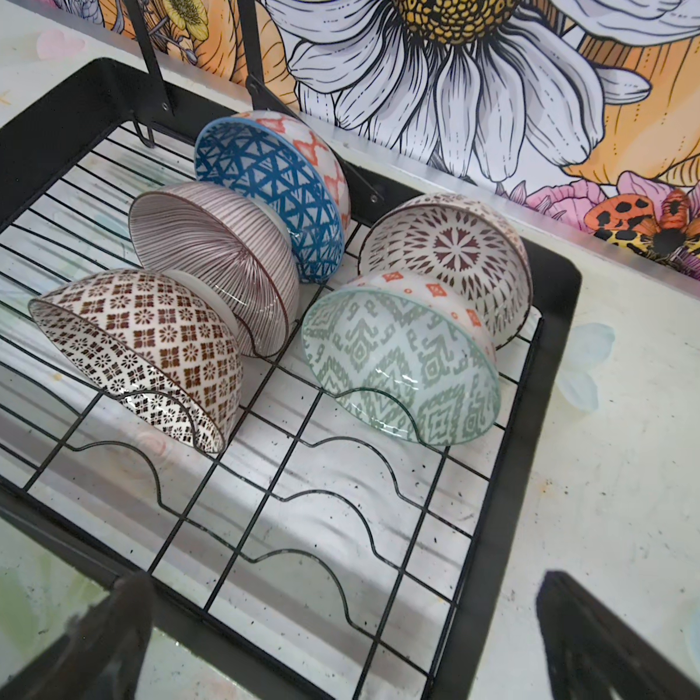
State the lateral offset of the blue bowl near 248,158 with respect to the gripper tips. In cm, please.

left 5.9cm

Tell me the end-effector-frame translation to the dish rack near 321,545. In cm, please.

left 1.4cm / down 11.7cm / forward 11.4cm

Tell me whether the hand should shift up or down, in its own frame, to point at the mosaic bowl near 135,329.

up

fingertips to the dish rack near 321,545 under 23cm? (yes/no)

yes

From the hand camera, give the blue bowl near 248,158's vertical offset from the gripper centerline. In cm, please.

up 8.8cm

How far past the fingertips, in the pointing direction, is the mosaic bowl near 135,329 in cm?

about 9.9cm

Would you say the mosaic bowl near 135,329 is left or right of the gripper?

left

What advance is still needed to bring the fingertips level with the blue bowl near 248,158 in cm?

about 21.2cm

